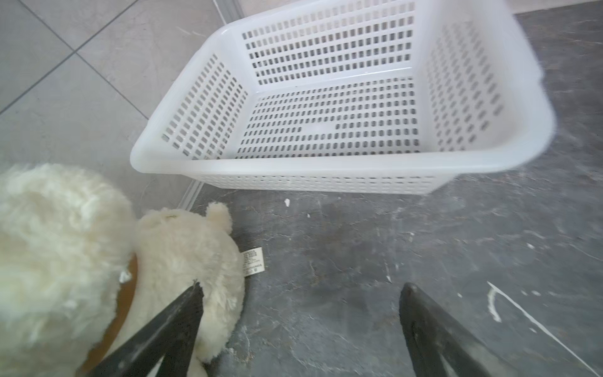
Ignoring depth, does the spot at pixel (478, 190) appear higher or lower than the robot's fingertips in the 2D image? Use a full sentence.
The spot at pixel (478, 190) is higher in the 2D image.
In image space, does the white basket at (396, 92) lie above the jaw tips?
Yes.
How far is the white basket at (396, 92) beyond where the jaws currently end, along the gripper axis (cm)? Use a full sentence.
In the pointing direction, the distance still to close between the jaws and the white basket at (396, 92) is 24.7 cm.
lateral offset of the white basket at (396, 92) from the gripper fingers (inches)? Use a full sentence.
The sideways correction needed to align the end effector with the white basket at (396, 92) is 5.2 in right.
